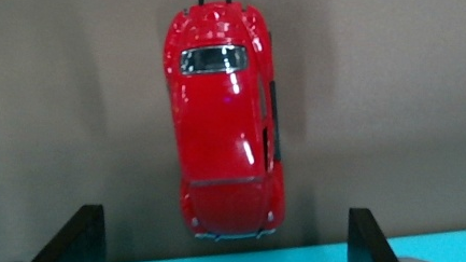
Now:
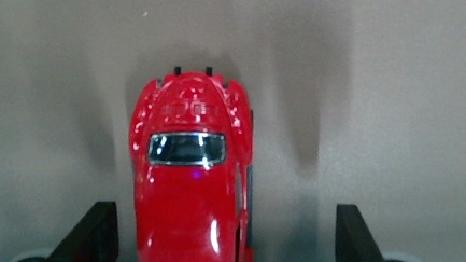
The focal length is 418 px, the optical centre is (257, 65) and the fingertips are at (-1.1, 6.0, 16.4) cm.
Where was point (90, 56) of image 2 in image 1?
out of view
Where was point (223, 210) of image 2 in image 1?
[250, 111]
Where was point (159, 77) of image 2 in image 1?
[185, 8]
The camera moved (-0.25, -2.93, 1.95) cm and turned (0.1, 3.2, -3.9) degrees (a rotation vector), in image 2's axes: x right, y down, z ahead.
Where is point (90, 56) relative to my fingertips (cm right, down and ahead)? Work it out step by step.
Same point in image 1: out of view, so can't triangulate
Estimated depth ≈ 15.1 cm
Right of the camera = (x − centre x) × depth / focal length = (90 − 257) × 15.1 / 418 = -6.0 cm
Down from the camera = (y − centre y) × depth / focal length = (56 − 65) × 15.1 / 418 = -0.3 cm
From the fingertips = (right, down, depth) − fingertips = (-6.0, -0.3, 15.1) − (-1.1, 6.0, 16.4) = (-4.9, -6.3, -1.3) cm
Would closing now pinch that exact spot? no
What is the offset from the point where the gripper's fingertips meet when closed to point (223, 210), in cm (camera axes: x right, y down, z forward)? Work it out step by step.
Same point in image 1: (250, 111)
Lens distortion: small
With the camera's turn undone = (250, 111) rotated by (-0.1, -3.2, 3.9) degrees = (223, 110)
Disparity in y = 110 − 210 = -100 px
Pixels from centre = 110 − 65 = 45 px
Depth = (focal length × move down − pixels from centre × move ahead) / disparity = (418 × (-2.93) − 45 × 1.95) / (-100) = (-1224.74 − 87.75) / (-100) = -1312.49 / (-100) = 13.1 cm
Right of the camera = (x − centre x) × depth / focal length = (223 − 257) × 13.1 / 418 = -1.1 cm
Down from the camera = (y − centre y) × depth / focal length = (210 − 65) × 13.1 / 418 = 4.5 cm
From the fingertips = (right, down, depth) − fingertips = (-1.1, 4.5, 13.1) − (-1.1, 6.0, 16.4) = (0.0, -1.5, -3.3) cm
Would closing now pinch that exact spot? maybe
